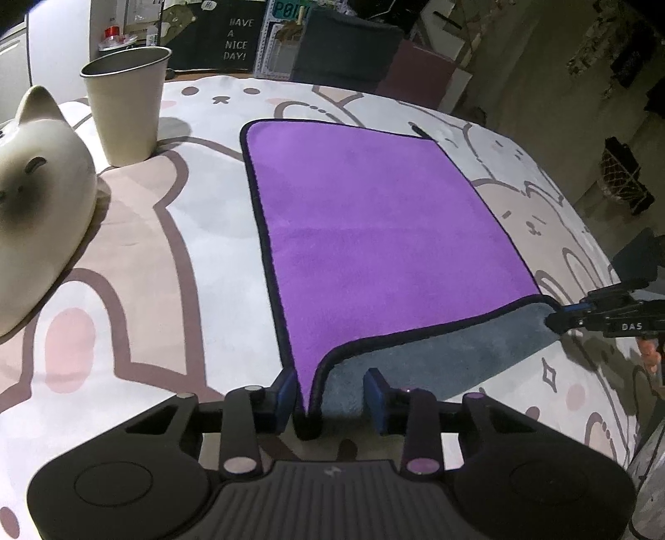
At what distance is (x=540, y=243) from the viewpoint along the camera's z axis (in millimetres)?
375

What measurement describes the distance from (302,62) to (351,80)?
0.715ft

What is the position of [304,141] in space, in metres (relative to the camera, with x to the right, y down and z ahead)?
(-0.030, -0.179, 0.308)

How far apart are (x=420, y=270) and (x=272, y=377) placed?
0.498ft

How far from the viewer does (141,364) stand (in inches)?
6.12

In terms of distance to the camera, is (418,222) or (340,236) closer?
(340,236)

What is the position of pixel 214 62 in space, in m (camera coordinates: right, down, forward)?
(-0.709, -1.458, 1.354)

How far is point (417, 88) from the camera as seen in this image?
1.644 metres

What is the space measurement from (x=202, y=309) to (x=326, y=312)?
3.17 inches

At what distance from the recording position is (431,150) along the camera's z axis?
39.5cm

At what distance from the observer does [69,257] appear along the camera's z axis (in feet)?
0.539

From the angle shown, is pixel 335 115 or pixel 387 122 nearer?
pixel 335 115

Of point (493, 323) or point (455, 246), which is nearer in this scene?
point (493, 323)

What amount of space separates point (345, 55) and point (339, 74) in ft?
0.281

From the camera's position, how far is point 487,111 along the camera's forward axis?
239.6 cm

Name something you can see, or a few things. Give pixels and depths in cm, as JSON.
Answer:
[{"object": "beige cup", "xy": [125, 104], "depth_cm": 17.1}, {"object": "purple towel", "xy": [374, 233], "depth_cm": 26.0}]

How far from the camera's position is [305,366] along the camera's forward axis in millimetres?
180

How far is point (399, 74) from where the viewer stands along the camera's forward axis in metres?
1.509
